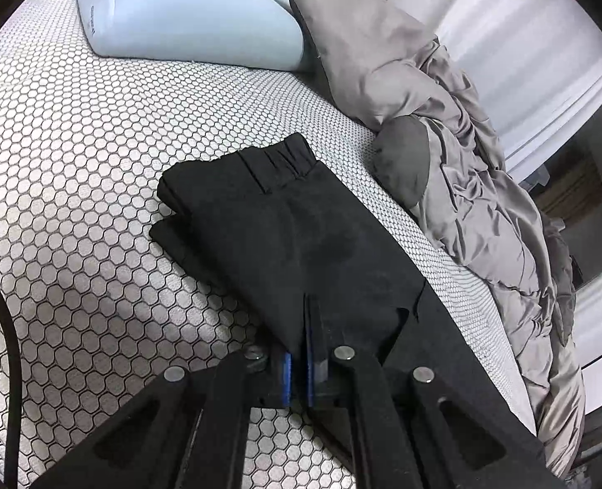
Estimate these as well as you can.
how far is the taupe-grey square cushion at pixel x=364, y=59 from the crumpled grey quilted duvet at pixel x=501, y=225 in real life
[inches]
Approximately 19.6 in.
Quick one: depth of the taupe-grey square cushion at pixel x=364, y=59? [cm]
Approximately 38.3 cm.
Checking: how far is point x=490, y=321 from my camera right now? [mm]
430 mm, roughly.
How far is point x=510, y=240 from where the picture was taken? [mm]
Around 477 mm.
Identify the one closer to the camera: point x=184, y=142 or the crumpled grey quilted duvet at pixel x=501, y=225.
The closer one is point x=184, y=142.
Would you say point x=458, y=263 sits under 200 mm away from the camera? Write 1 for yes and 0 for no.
0
